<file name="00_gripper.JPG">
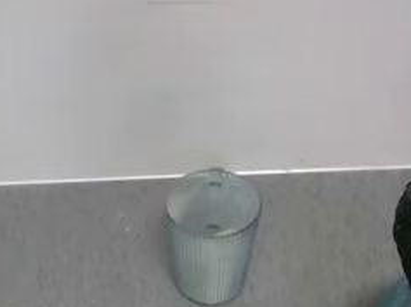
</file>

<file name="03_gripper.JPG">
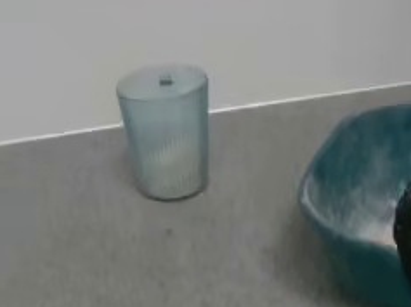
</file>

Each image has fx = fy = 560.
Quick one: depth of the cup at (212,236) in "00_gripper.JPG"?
about 18.1 inches
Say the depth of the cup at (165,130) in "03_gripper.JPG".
about 19.5 inches
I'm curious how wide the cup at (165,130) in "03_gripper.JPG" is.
about 2.9 inches
